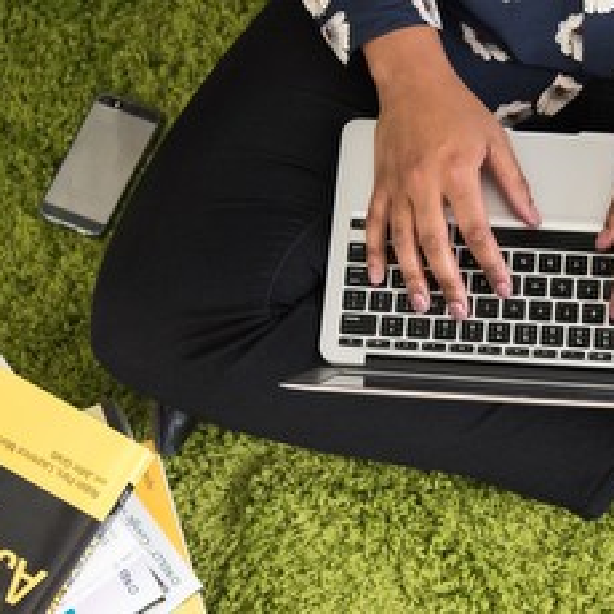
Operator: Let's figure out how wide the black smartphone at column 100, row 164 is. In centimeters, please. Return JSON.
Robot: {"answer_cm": 6.3}
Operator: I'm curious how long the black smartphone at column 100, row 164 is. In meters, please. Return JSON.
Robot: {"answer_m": 0.128}
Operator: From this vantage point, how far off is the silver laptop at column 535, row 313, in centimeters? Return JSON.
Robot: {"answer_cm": 133.2}
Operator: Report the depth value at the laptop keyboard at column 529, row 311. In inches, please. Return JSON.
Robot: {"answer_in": 52.4}
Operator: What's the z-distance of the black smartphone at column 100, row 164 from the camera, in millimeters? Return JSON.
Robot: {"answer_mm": 1644}
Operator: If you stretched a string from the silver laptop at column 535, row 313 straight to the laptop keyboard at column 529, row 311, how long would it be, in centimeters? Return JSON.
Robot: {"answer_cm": 0.4}
